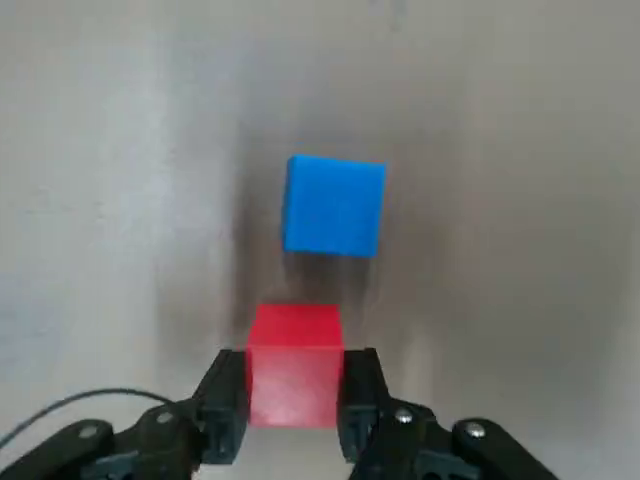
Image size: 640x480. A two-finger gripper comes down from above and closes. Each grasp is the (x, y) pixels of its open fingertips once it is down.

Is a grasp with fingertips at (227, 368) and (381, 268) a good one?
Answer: No

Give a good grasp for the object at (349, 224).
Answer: [[258, 195], [388, 209]]

